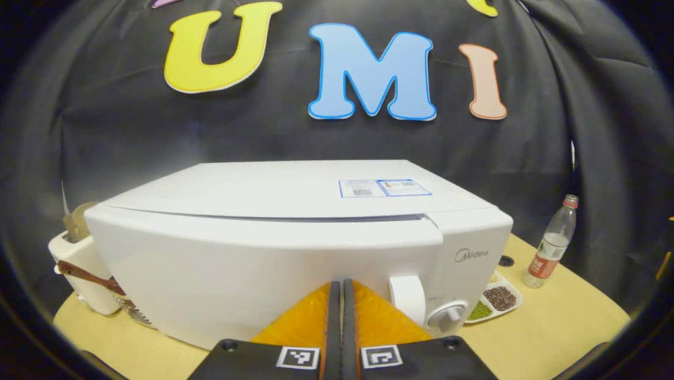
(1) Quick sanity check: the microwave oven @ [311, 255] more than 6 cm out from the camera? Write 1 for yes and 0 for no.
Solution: 1
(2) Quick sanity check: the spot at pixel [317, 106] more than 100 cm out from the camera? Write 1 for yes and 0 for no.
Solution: 0
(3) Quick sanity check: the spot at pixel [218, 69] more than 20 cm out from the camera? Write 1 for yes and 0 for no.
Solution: 1
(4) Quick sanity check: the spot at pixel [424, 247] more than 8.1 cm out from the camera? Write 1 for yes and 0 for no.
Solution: 1
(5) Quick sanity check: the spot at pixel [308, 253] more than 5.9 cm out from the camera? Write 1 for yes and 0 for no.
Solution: 1
